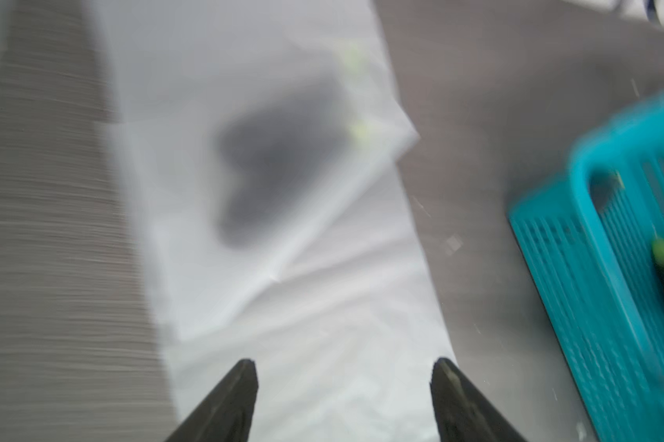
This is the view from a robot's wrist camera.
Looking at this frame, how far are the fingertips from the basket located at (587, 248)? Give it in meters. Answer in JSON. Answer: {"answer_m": 0.229}
